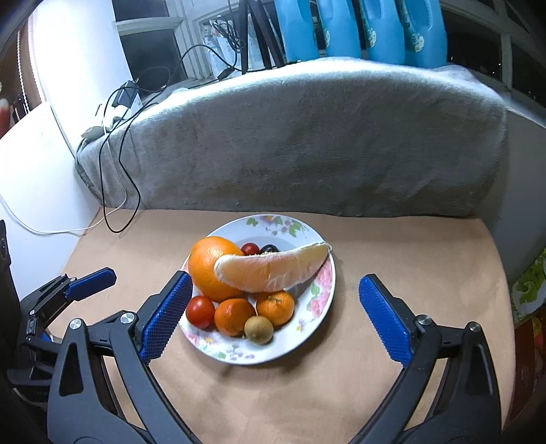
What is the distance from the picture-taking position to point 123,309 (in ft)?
0.781

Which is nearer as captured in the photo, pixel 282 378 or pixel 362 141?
pixel 282 378

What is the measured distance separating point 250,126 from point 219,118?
3.8 cm

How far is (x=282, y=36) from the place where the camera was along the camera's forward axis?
316mm

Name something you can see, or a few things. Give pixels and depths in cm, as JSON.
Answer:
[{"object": "flowered plate", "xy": [320, 294], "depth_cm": 18.1}, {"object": "tomato", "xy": [200, 311], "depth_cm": 17.5}, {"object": "pomelo segment", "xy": [273, 270], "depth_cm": 17.9}, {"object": "kiwi", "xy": [259, 329], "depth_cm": 15.8}]

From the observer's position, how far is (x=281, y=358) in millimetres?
165

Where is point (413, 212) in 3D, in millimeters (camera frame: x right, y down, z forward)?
(186, -5, 239)

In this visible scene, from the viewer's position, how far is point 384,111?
0.164 m

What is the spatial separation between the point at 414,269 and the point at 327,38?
43.8 cm

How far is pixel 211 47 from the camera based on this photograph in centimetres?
52.5

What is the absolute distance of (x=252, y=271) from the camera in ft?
0.550

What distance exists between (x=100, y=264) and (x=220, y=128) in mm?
363

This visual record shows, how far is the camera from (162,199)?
0.360m

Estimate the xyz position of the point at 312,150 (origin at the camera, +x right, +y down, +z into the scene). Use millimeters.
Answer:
(42, -72, 220)

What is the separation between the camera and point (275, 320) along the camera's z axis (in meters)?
0.173

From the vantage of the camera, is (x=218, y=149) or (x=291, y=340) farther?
(x=218, y=149)

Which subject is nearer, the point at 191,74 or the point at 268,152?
the point at 268,152

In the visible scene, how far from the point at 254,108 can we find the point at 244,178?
10.0 centimetres
